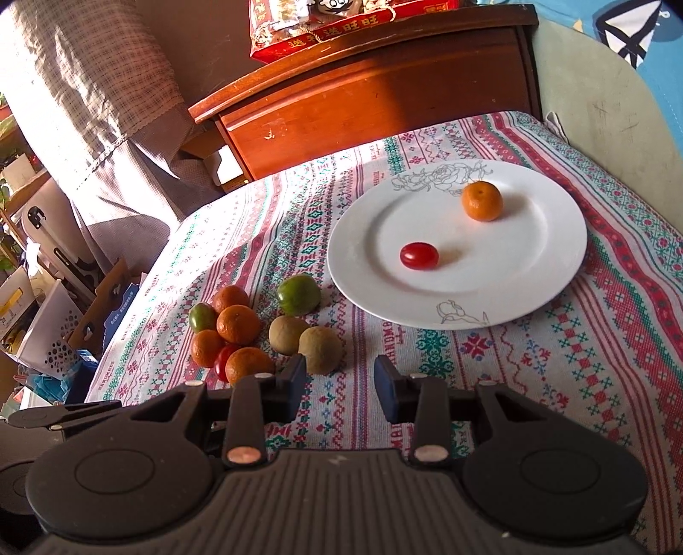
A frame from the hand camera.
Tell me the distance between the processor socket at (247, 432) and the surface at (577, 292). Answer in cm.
The camera can't see the processor socket from here.
Camera distance of the plate at (555, 273) in cm?
From where the picture was taken, the plate at (555, 273) is about 15.9 cm away.
How far does the camera sit from the surface at (173, 115) in cm?
Seen from the camera, the surface at (173, 115) lies at a depth of 55.7 cm.
